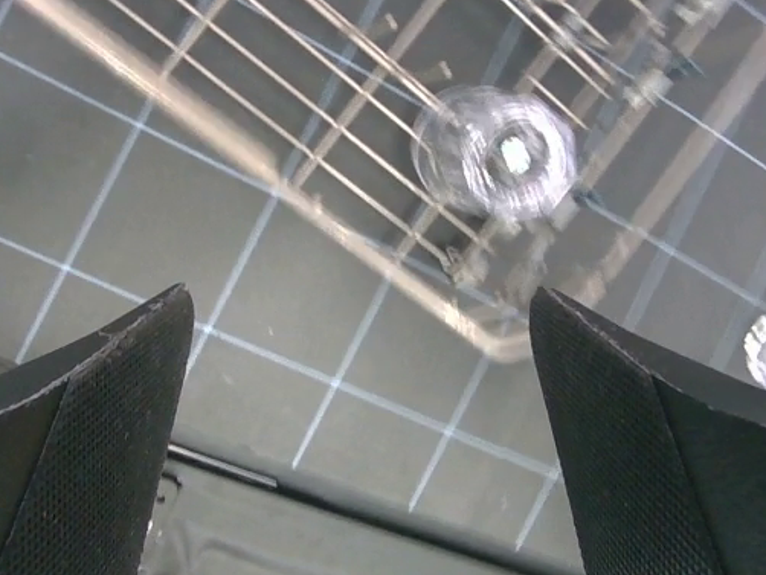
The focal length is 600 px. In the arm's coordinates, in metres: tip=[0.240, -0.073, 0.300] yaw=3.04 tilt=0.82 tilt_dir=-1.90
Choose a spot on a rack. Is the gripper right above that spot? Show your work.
Rack: at (191, 61)
Going straight down, the gripper lands at: (266, 224)
Offset right in the picture ≈ -0.050 m
Offset up in the picture ≈ 0.113 m
Picture right, in the arm's axes = (cos(yaw), sin(yaw)) = (cos(3.04), sin(3.04)) = (-0.995, 0.101)
Picture up, in the arm's axes = (-sin(yaw), cos(yaw)) = (-0.101, -0.995)
Move = offset right × picture right + offset up × picture up = -0.050 × (-0.995, 0.101) + 0.113 × (-0.101, -0.995) = (0.038, -0.117) m
Target = tip + move = (0.240, -0.073) + (0.038, -0.117) = (0.278, -0.190) m
Length of the move = √(0.038² + (-0.117)²) = 0.123 m
Lined up (within 0.02 m)? 0.123 ≥ 0.02, so no
